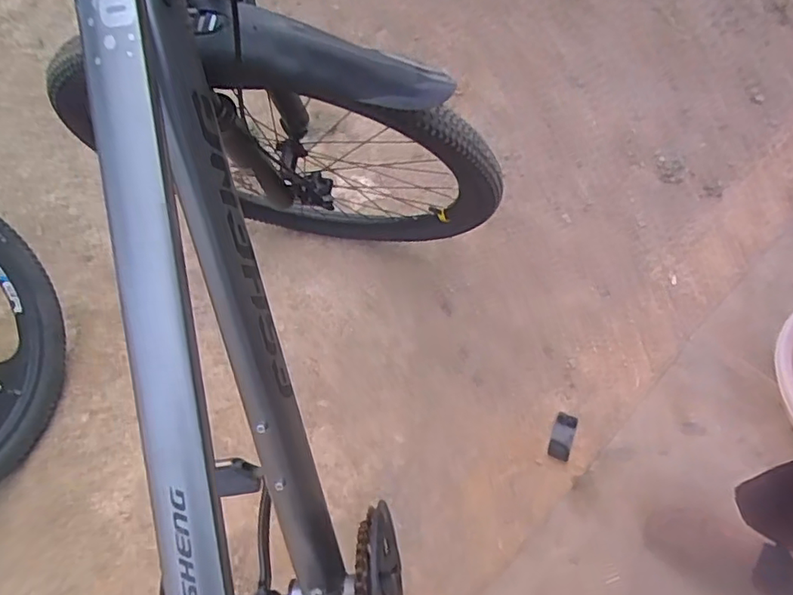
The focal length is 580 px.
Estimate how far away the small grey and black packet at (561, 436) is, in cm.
97.0
